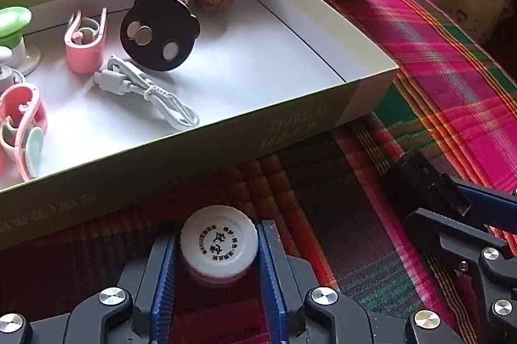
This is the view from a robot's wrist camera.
Input: The arm nudges the small white round jar seen at (219, 241) directly toward the green-topped knob seen at (5, 27). In which image direction does the small white round jar seen at (219, 241) move, left or right?
Output: left
Input: To crop away whatever lies beyond the green-topped knob seen at (5, 27), on the side opposite the small white round jar seen at (219, 241), which edge of the image would you trim, left or right?
Output: left
Input: Raising the minimum range of a depth filter until one of the black disc seen at (159, 39) or the small white round jar seen at (219, 241) is dropped, which goes first?
Output: the small white round jar
Input: In a nearest-first ordering of the small white round jar seen at (219, 241) and the black disc seen at (159, 39) by distance from the camera, would placing the black disc seen at (159, 39) second be correct or wrong?
Output: correct
Input: Imagine arms parked at each side of the frame. Which arm, left or right, would need to stretch more to reach the shallow green-and-white box seen at (128, 171)?
Output: right
